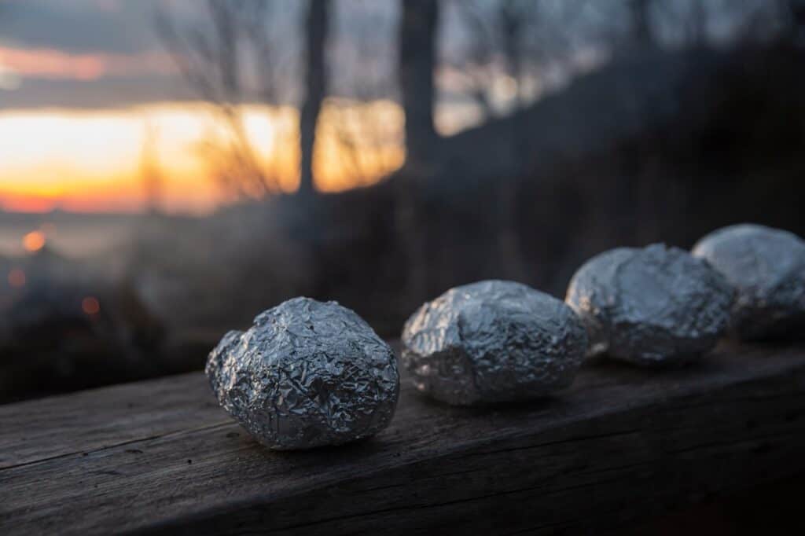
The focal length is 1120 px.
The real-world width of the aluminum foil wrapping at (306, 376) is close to 9 centimetres.
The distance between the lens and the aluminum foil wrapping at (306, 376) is 52 centimetres.
